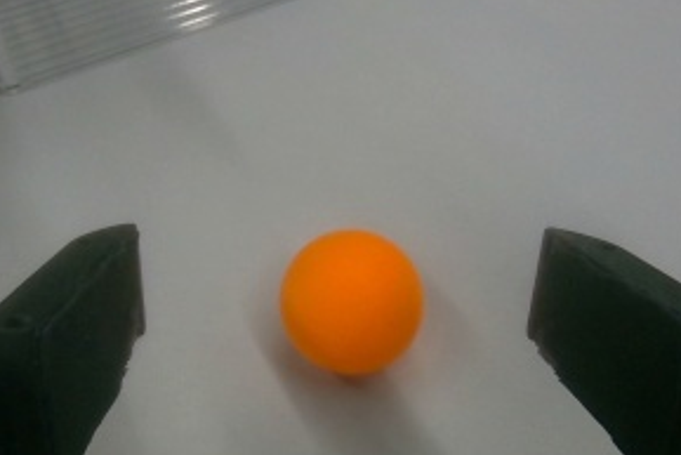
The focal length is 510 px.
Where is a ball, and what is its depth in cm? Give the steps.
Pixel: (352, 300)
Edge pixels: (352, 229), (352, 378)
Span in pixels = 378 - 229 = 149 px
True span: about 4.0 cm
Distance from the camera = focal length * true span / span in pixels = 510 * 4.0 / 149 = 13.7 cm
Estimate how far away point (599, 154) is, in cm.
20.6
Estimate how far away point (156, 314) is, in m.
0.171
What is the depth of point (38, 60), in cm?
25.5
